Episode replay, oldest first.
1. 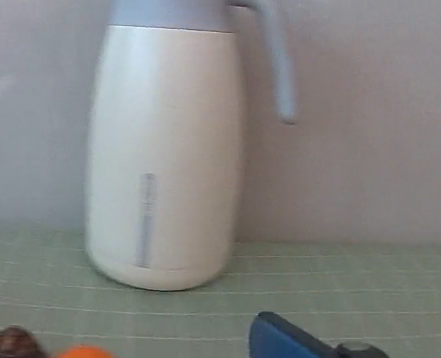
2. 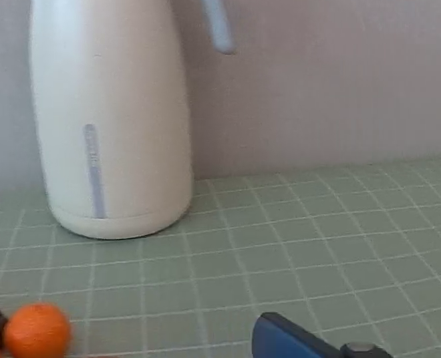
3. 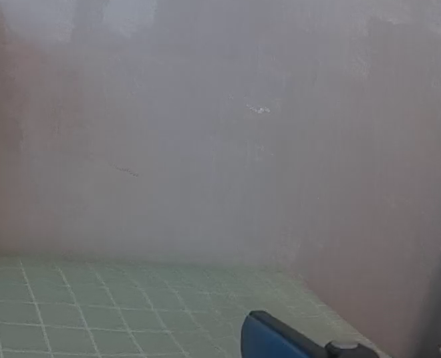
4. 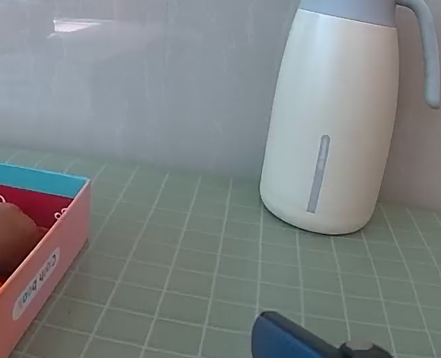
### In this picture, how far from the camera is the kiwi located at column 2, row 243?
approx. 33.4cm

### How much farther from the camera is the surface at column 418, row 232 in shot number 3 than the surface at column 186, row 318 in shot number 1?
43.9cm

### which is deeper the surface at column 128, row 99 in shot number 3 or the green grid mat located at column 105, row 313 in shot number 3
the surface at column 128, row 99 in shot number 3

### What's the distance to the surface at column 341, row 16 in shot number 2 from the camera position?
approx. 48.4cm

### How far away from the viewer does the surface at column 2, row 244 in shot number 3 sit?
approx. 46.2cm

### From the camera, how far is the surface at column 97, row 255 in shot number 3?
approx. 51.9cm

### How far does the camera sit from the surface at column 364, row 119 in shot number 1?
approx. 51.1cm

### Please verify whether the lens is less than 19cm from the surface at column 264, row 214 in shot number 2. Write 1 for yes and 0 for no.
0

